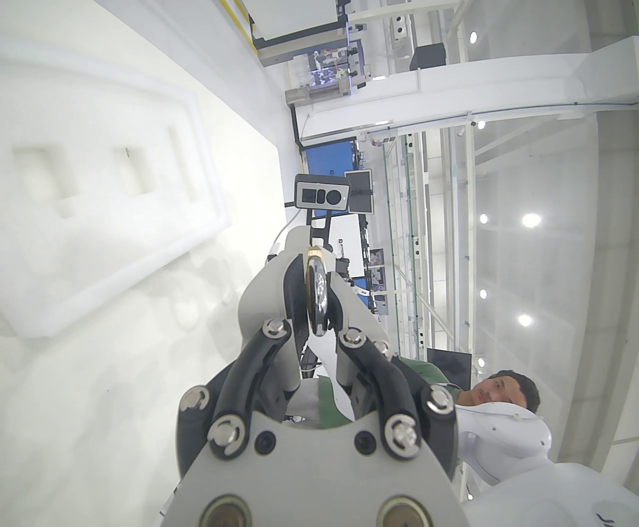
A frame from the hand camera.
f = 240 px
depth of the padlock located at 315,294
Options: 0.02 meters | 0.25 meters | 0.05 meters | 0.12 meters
0.12 meters
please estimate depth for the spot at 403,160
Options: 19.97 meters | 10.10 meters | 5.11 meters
5.11 meters
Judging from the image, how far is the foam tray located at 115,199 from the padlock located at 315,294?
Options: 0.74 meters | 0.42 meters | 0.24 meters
0.24 meters
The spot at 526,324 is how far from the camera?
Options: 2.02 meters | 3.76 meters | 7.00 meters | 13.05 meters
3.76 meters
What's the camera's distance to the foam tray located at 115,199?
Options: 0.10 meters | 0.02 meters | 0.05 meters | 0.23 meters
0.23 meters
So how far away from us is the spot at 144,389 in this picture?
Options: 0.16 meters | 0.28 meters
0.28 meters
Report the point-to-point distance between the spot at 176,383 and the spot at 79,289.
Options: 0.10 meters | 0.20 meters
0.20 meters
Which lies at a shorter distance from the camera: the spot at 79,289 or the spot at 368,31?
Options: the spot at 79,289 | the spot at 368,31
the spot at 79,289
